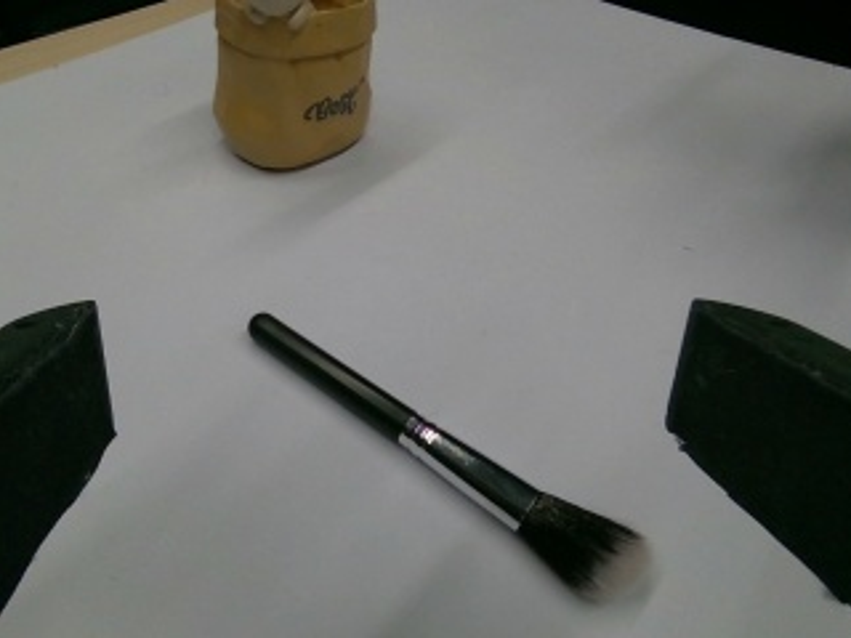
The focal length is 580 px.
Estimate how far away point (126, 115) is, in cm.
33.8
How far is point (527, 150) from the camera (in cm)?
32.6
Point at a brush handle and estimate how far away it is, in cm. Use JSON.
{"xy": [506, 498], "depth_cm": 17.2}
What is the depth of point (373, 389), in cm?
19.8
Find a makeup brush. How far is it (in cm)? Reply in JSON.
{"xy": [597, 554], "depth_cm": 15.9}
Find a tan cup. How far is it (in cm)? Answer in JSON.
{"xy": [291, 81], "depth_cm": 26.5}
